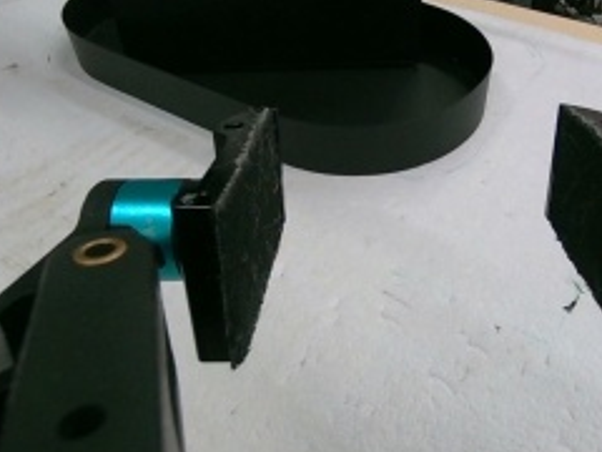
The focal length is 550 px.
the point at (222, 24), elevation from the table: 3.3 centimeters
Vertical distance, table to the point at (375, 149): 1.7 centimeters
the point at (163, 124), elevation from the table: 0.0 centimeters
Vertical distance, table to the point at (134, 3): 4.6 centimeters
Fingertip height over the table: 9.8 centimeters
